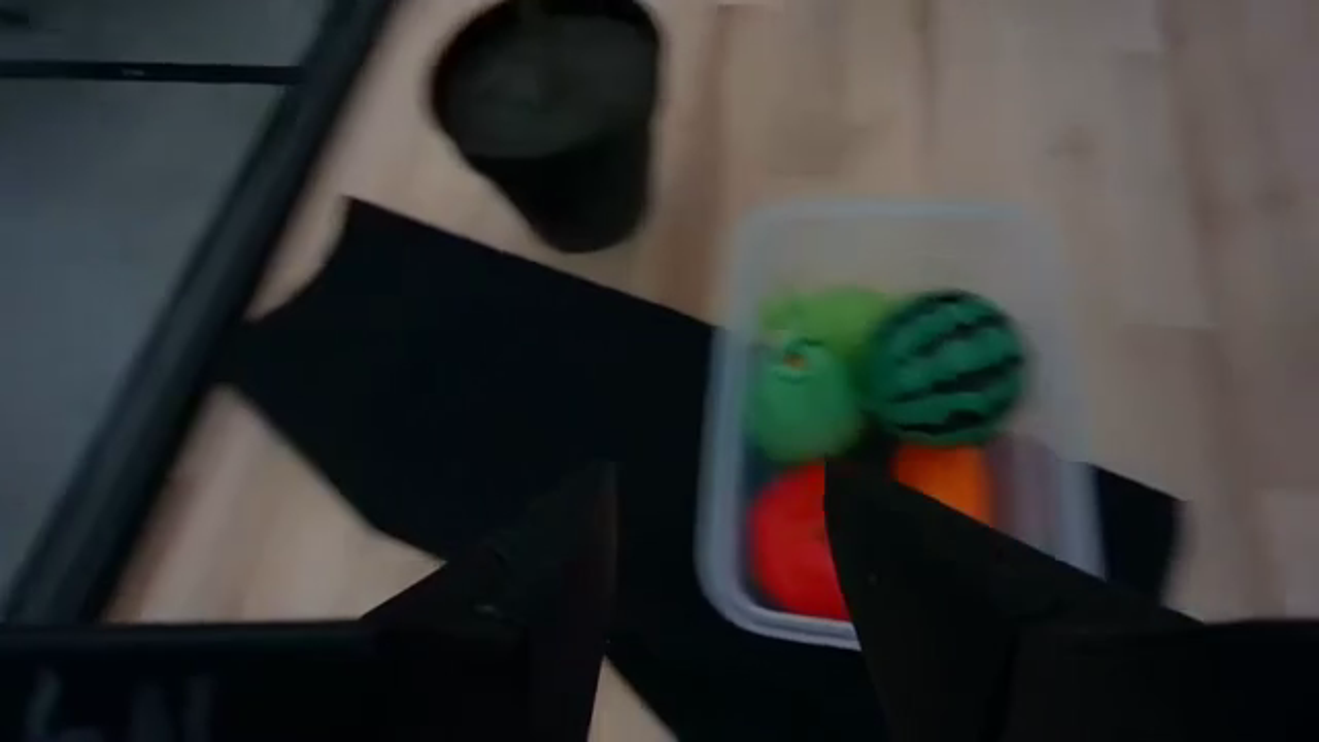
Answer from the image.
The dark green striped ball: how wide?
5.4 centimeters
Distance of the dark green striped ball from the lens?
23.8 centimeters
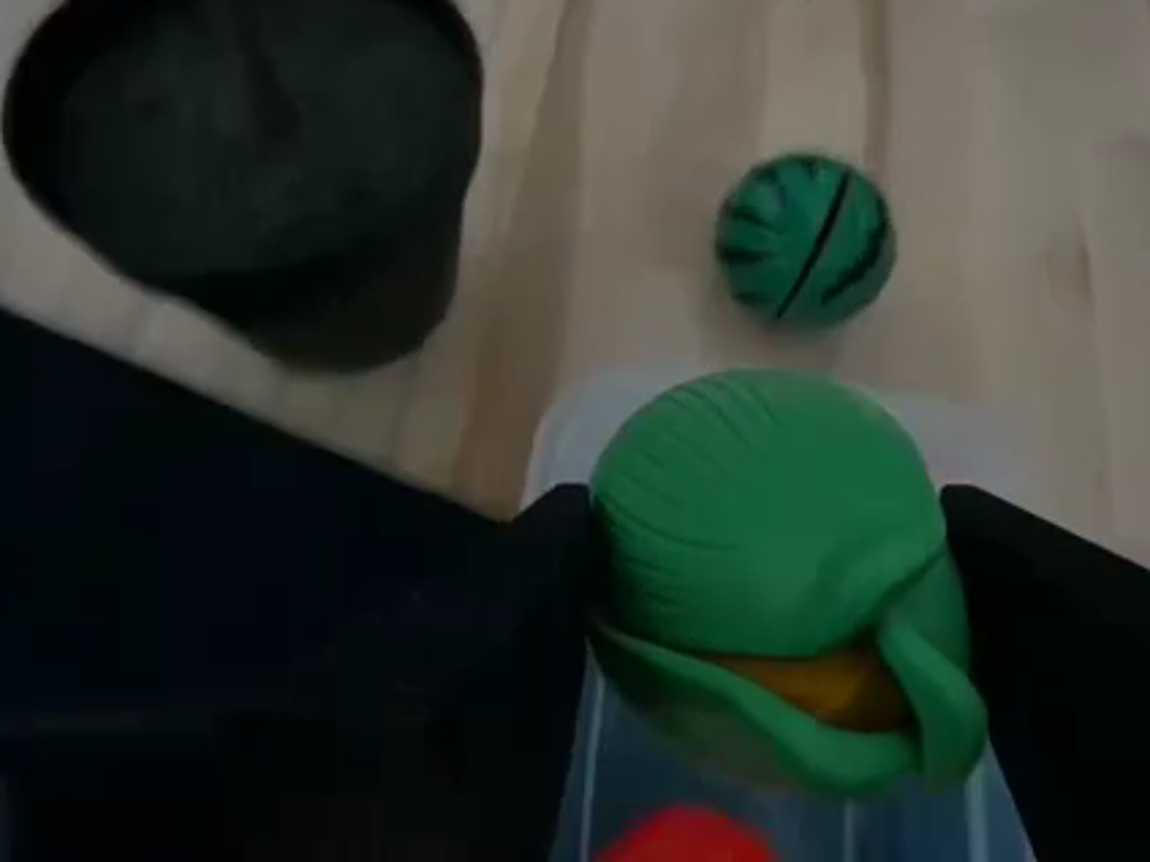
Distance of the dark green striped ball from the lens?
28.9 centimeters
